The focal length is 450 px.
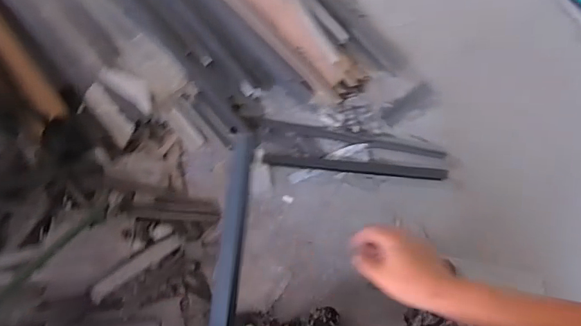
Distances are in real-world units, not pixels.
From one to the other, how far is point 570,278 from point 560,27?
821 millimetres

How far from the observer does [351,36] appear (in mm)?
1452

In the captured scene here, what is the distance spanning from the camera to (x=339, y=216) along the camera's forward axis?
1.421 metres

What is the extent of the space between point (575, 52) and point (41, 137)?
5.558 feet

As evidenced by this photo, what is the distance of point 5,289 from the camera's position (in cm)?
106.2

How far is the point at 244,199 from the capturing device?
4.730 ft

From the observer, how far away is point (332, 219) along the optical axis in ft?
4.661

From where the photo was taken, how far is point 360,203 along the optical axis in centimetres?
141.9

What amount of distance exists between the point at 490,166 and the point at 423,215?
412mm

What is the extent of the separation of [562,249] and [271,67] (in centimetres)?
115.0

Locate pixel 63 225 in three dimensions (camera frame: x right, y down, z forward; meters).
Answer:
(-0.677, 0.187, 1.355)

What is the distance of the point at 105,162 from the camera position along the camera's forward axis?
1.491m

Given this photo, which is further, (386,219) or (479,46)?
(479,46)

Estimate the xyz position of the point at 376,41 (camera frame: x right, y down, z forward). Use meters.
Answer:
(0.276, -0.392, 1.460)

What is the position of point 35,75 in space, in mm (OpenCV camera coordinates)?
(-827, -284, 1467)

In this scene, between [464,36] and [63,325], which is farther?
[464,36]

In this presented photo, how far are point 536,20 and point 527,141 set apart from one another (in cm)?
39.8

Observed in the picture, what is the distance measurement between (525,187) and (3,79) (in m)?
1.809

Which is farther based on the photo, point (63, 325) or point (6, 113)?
point (6, 113)

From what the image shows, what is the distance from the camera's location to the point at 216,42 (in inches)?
57.47

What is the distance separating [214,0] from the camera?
145.2cm
